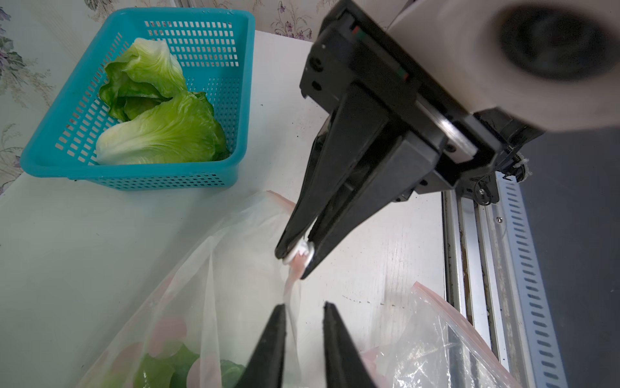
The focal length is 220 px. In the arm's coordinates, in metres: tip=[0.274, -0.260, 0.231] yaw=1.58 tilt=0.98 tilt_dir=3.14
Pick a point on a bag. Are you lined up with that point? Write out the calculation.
Bag: at (186, 342)
Going straight down, the gripper lands at: (304, 318)
Error right in the image ≈ -0.146 m
Error up in the image ≈ -0.024 m
Image right, in the arm's axes = (cos(yaw), sin(yaw)) = (cos(1.58), sin(1.58)) = (-0.009, 1.000)
Image up, in the arm's axes = (-sin(yaw), cos(yaw)) = (-1.000, -0.009)
Move = error right * image right + error up * image up = -0.146 * (-0.009, 1.000) + (-0.024) * (-1.000, -0.009) = (0.025, -0.146) m
New position = tip + move = (0.274, -0.260) + (0.025, -0.146) = (0.299, -0.406) m
Length of the move = sqrt(0.025^2 + (-0.146)^2) = 0.148 m
Lined up (within 0.02 m)? 0.148 >= 0.02, so no
